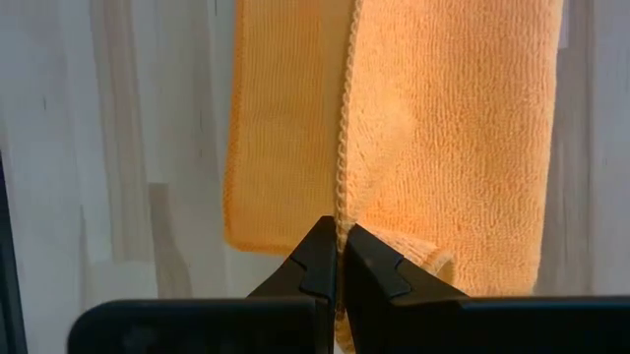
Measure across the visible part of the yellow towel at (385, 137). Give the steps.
Physical size ≈ 15.0 cm
Opposite edges: (230, 127), (549, 149)
Apparent size = √((549 - 230)² + (149 - 127)²) = 320 px
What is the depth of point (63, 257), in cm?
19.5
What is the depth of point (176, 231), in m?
0.18
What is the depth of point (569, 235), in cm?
15.6
